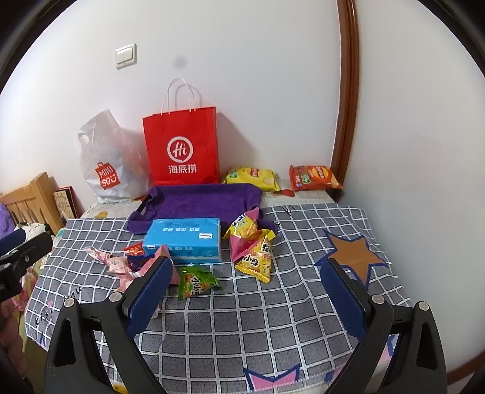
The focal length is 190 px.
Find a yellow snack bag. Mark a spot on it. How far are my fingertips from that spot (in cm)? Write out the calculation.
Where the fingertips would meet: at (248, 257), depth ≈ 12.9 cm
Yellow snack bag: at (261, 178), depth ≈ 62.1 cm
Forward = object depth − fingertip depth = 62.1 − 12.9 = 49.2 cm
Right of the fingertips ≈ 5.0 cm
Down from the fingertips ≈ -12.8 cm
Distance = √(forward² + right² + down²) = √(49.2² + 5.0² + (-12.8)²) = 51.1 cm
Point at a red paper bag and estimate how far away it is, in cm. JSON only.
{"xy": [181, 140], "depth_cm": 51.0}
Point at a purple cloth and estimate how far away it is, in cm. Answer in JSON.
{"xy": [224, 201], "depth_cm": 55.4}
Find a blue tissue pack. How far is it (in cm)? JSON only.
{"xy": [192, 241], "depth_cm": 33.4}
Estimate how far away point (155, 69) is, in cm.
44.7
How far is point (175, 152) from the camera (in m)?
0.530
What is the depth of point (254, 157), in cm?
67.3
